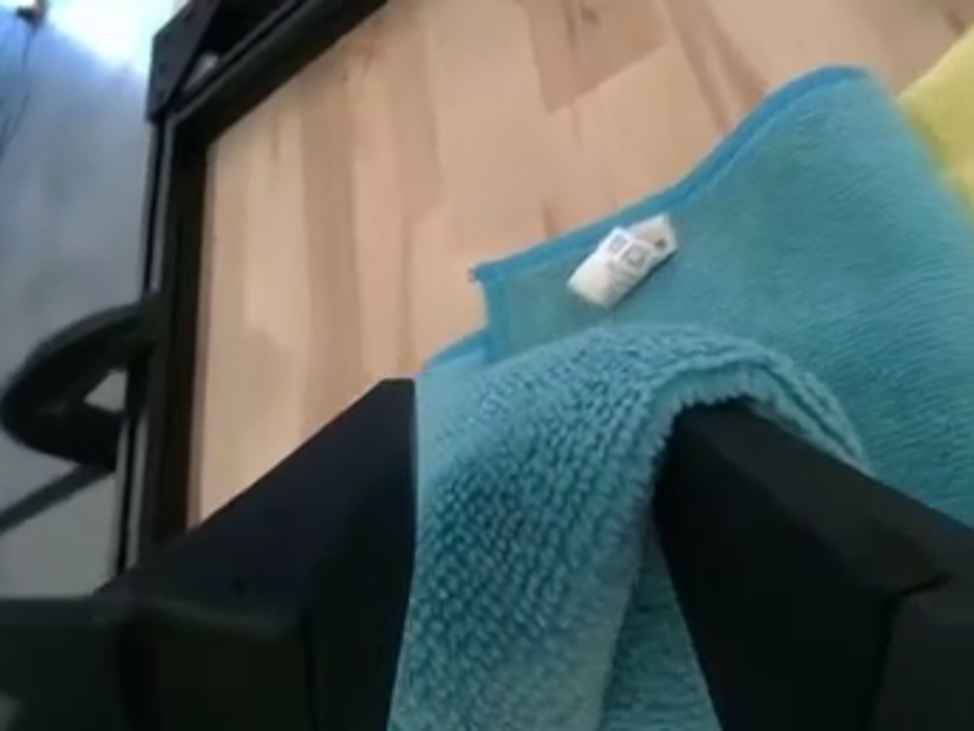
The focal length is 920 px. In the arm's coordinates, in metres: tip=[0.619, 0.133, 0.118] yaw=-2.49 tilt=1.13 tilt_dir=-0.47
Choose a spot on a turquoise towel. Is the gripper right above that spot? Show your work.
Turquoise towel: at (549, 489)
Where the gripper would land: (524, 416)
Gap right in the image ≈ 0.007 m
Gap up in the image ≈ -0.013 m
Image right, in the arm's axes = (cos(yaw), sin(yaw)) = (cos(-2.49), sin(-2.49)) = (-0.795, -0.606)
Image up, in the arm's axes = (-sin(yaw), cos(yaw)) = (0.606, -0.795)
Move = gap right * image right + gap up * image up = 0.007 * (-0.795, -0.606) + (-0.013) * (0.606, -0.795) = (-0.013, 0.006) m
New position = tip + move = (0.619, 0.133) + (-0.013, 0.006) = (0.606, 0.139) m
Length of the move = sqrt((-0.013)^2 + 0.006^2) = 0.014 m
Lined up (within 0.02 m)? 0.014 < 0.02, so yes
